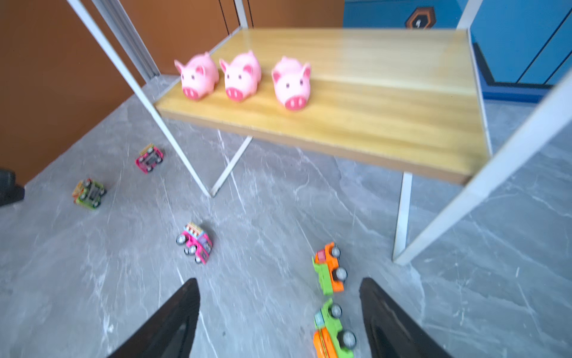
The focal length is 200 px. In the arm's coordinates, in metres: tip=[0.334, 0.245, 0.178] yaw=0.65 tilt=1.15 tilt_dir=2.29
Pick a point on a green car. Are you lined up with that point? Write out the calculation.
Green car: at (90, 190)
Spot straight below the gripper: (300, 320)
Error right in the image ≈ -0.354 m
Error up in the image ≈ 0.182 m
Image right, in the arm's axes = (cos(yaw), sin(yaw)) = (cos(0.65), sin(0.65)) = (0.796, 0.605)
Image up, in the arm's axes = (-sin(yaw), cos(yaw)) = (-0.605, 0.796)
Move = error right * image right + error up * image up = -0.354 * (0.796, 0.605) + 0.182 * (-0.605, 0.796) = (-0.392, -0.069) m
New position = tip + move = (0.334, 0.245) + (-0.392, -0.069) = (-0.058, 0.176) m
Distance to move = sqrt((-0.392)^2 + (-0.069)^2) = 0.398 m
Lined up (within 0.02 m)? 0.398 >= 0.02, so no
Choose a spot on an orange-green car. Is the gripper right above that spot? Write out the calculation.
Orange-green car: at (332, 275)
Spot straight below the gripper: (300, 320)
Error right in the image ≈ 0.039 m
Error up in the image ≈ 0.035 m
Image right, in the arm's axes = (cos(yaw), sin(yaw)) = (cos(0.65), sin(0.65)) = (0.796, 0.605)
Image up, in the arm's axes = (-sin(yaw), cos(yaw)) = (-0.605, 0.796)
Move = error right * image right + error up * image up = 0.039 * (0.796, 0.605) + 0.035 * (-0.605, 0.796) = (0.010, 0.051) m
New position = tip + move = (0.334, 0.245) + (0.010, 0.051) = (0.344, 0.296) m
Distance to move = sqrt(0.010^2 + 0.051^2) = 0.052 m
Lined up (within 0.02 m)? 0.052 >= 0.02, so no
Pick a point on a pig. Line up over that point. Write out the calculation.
Pig: at (199, 72)
Spot straight below the gripper: (300, 320)
Error right in the image ≈ -0.071 m
Error up in the image ≈ 0.174 m
Image right, in the arm's axes = (cos(yaw), sin(yaw)) = (cos(0.65), sin(0.65)) = (0.796, 0.605)
Image up, in the arm's axes = (-sin(yaw), cos(yaw)) = (-0.605, 0.796)
Move = error right * image right + error up * image up = -0.071 * (0.796, 0.605) + 0.174 * (-0.605, 0.796) = (-0.162, 0.096) m
New position = tip + move = (0.334, 0.245) + (-0.162, 0.096) = (0.172, 0.341) m
Distance to move = sqrt((-0.162)^2 + 0.096^2) = 0.188 m
Lined up before the move (within 0.02 m)? 0.188 >= 0.02, so no
